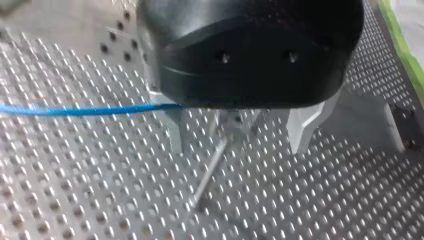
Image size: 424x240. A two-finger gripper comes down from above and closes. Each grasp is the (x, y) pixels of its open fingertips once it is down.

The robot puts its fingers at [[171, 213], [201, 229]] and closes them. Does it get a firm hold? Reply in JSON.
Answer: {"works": false, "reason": "misses"}

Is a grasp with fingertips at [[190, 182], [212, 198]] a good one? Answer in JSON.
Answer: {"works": true}

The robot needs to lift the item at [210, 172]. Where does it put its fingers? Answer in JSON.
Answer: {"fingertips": [[190, 179], [217, 193]]}

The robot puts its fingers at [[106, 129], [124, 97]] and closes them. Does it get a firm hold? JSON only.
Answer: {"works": true}

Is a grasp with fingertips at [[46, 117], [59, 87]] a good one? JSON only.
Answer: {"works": false, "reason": "off_balance"}

